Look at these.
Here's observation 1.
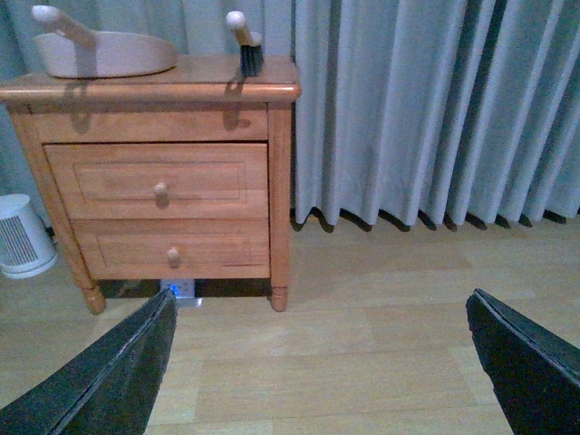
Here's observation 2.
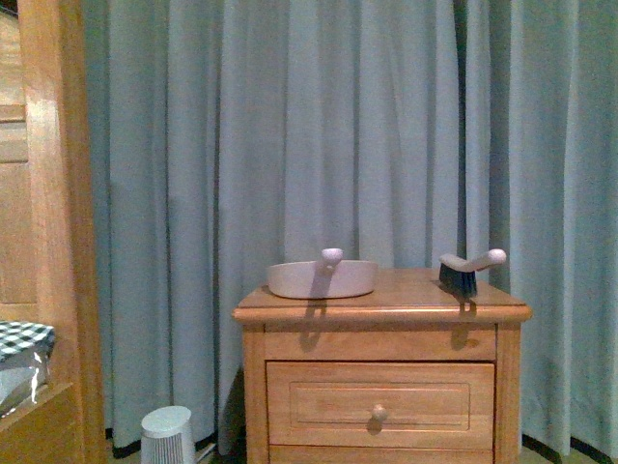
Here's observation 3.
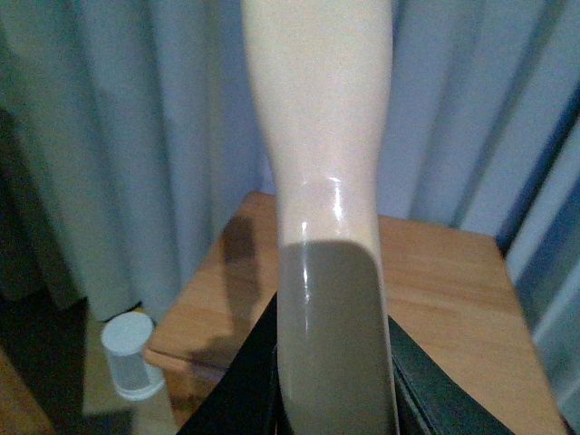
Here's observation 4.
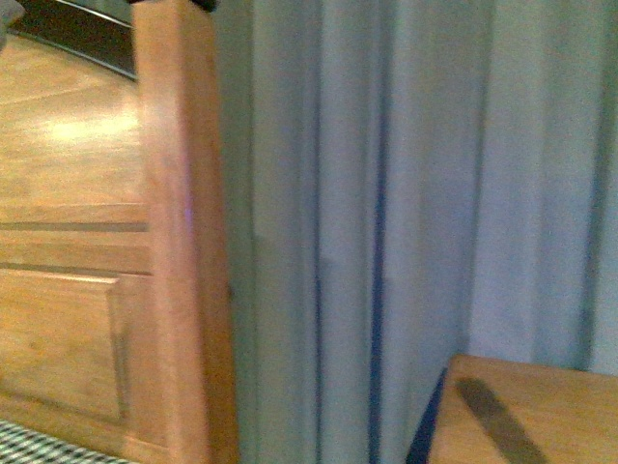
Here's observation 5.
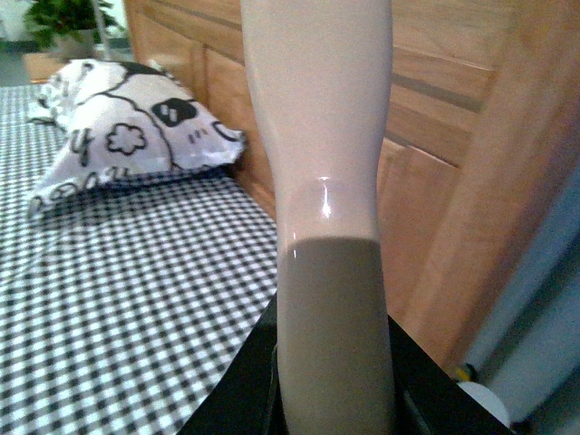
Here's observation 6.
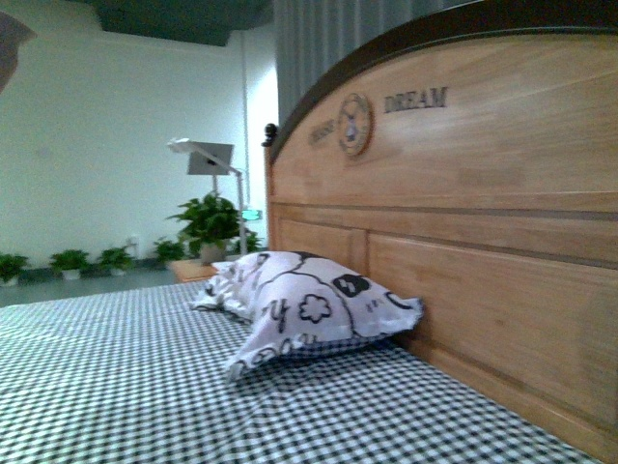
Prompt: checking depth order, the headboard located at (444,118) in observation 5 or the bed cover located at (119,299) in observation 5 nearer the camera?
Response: The headboard.

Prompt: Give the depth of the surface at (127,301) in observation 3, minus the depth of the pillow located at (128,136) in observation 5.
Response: 14.6 centimetres.

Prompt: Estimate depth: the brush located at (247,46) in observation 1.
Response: Around 62.7 centimetres.

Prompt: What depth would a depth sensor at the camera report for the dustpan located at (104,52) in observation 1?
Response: Around 57.1 centimetres.

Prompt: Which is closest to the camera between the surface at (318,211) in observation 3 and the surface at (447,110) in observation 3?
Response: The surface at (318,211) in observation 3.

